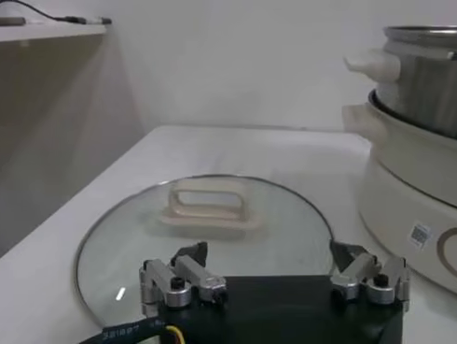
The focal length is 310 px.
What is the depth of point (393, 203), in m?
0.309
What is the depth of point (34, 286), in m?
0.298
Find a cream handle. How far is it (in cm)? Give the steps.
Position in the image: (200, 185)
Edges: (207, 218), (210, 178)
Size in pixels = sqrt((210 - 207)**2 + (218 - 178)**2) = 40 px
True size ~ 4.6 cm
Distance = focal length * true size / size in pixels = 310 * 4.6 / 40 = 35.6 cm
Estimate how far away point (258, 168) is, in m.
0.523
